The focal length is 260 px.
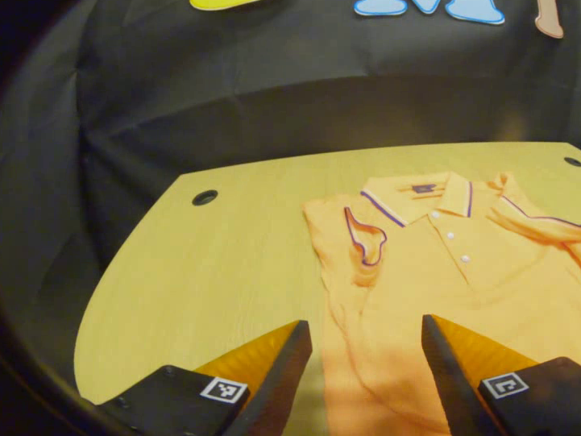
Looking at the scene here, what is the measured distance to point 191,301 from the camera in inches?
11.19

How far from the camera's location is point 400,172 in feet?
1.474

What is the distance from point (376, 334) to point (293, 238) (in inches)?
7.56

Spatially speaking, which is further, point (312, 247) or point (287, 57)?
point (287, 57)

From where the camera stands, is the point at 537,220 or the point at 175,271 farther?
the point at 175,271

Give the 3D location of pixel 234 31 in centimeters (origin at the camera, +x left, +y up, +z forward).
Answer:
(18.8, 50.9, 47.6)

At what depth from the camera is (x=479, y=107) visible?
1.484ft

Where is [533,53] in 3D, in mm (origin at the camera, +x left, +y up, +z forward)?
(-581, 504, 300)

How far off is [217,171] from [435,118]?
0.565m

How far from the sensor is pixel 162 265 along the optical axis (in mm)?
359

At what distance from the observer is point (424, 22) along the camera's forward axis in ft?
1.160

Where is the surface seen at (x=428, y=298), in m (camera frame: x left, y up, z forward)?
(-0.131, -0.094, 0.218)

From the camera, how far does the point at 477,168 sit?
39.6 centimetres

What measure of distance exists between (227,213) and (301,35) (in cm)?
48.5

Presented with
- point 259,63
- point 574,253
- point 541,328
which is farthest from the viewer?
point 259,63

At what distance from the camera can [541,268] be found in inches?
7.10

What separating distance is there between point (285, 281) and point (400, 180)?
279 millimetres

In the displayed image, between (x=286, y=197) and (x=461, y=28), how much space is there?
1.936 ft

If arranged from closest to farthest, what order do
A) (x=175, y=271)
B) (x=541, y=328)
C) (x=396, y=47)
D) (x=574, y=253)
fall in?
(x=541, y=328) < (x=574, y=253) < (x=175, y=271) < (x=396, y=47)

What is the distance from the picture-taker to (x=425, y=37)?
1.240ft

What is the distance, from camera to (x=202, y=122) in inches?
24.83

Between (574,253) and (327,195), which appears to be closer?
(574,253)

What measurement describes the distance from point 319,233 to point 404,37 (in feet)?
1.705
